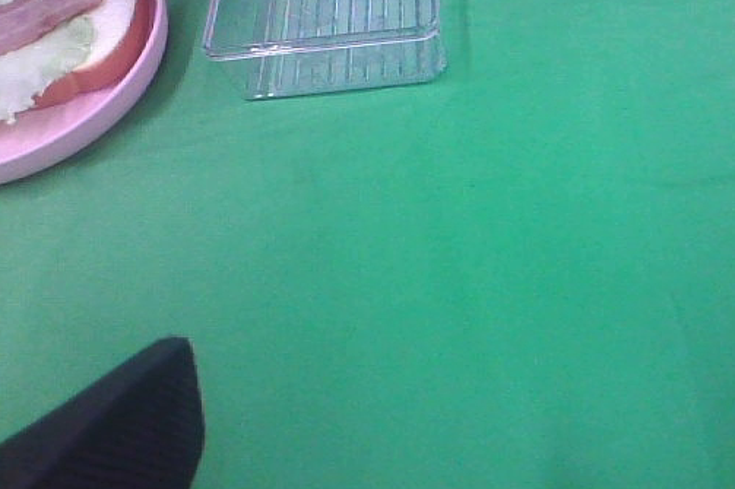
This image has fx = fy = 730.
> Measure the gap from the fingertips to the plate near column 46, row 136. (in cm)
Around 39 cm
